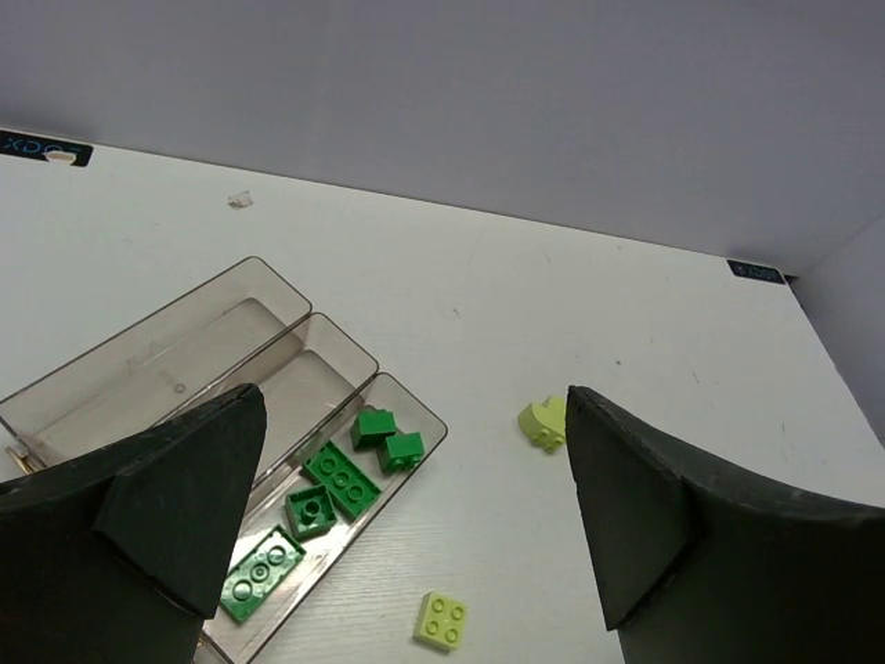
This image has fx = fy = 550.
Q: To reach the small green brick at (311, 518), which way would the square lime lego at (444, 614) need to slide across the image, right or left?
A: left
Q: Hey, quick question: would the small green brick at (311, 518) be too wide for the gripper if the fingers open to 20 millimeters? (yes/no)
A: yes
